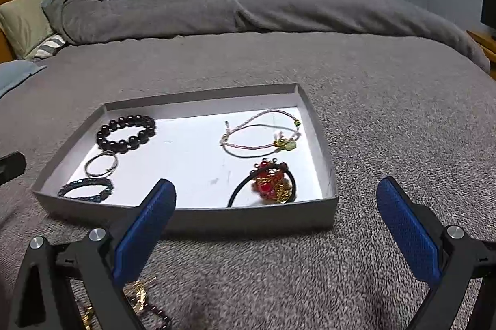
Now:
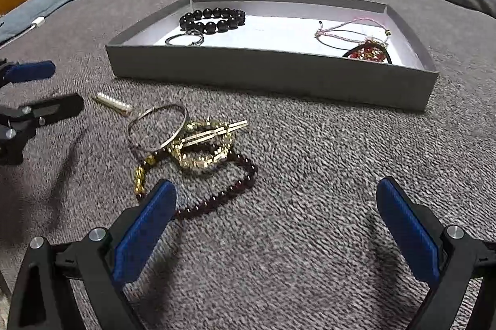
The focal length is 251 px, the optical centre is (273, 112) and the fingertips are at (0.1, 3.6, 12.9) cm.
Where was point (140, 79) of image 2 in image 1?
[68, 220]
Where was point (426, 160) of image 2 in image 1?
[328, 290]
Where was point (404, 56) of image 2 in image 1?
[313, 157]
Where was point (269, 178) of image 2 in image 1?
[181, 324]
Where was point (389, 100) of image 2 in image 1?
[291, 226]
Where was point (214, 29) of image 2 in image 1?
[127, 147]
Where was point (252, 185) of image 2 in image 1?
out of view
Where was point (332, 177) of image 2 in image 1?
[234, 319]
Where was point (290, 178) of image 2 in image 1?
[199, 323]
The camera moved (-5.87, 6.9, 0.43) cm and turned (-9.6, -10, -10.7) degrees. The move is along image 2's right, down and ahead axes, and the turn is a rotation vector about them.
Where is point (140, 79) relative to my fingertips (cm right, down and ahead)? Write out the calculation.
Match in image 1: (68, 220)
Lens distortion: too large to triangulate
Estimated depth ≈ 20.9 cm
Right of the camera ≈ -12.4 cm
Down from the camera ≈ -3.1 cm
Offset = (right, down, depth) - fingertips = (-12.4, -3.1, 20.9) - (0.1, 3.6, 12.9) = (-12.5, -6.7, 8.0) cm
If I closed now, would that point be between the fingertips? no
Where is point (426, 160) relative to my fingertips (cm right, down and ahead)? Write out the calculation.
Match in image 1: (328, 290)
Lens distortion: too large to triangulate
Estimated depth ≈ 13.8 cm
Right of the camera ≈ 9.9 cm
Down from the camera ≈ 3.1 cm
Offset = (right, down, depth) - fingertips = (9.9, 3.1, 13.8) - (0.1, 3.6, 12.9) = (9.8, -0.5, 0.9) cm
If I closed now, would that point be between the fingertips? no
